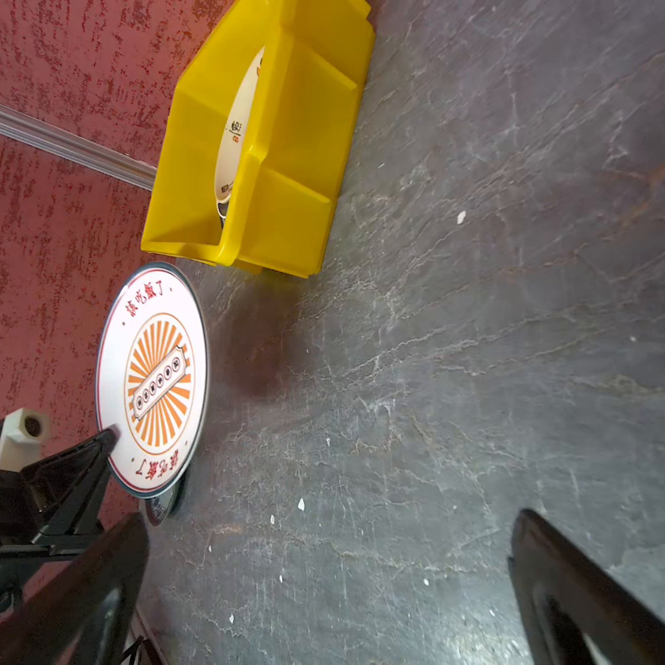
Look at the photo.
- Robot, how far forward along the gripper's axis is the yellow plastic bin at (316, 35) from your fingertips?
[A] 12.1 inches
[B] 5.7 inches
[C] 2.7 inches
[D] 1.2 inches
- [A]
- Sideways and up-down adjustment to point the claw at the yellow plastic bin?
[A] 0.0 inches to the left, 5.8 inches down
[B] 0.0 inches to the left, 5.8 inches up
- [B]
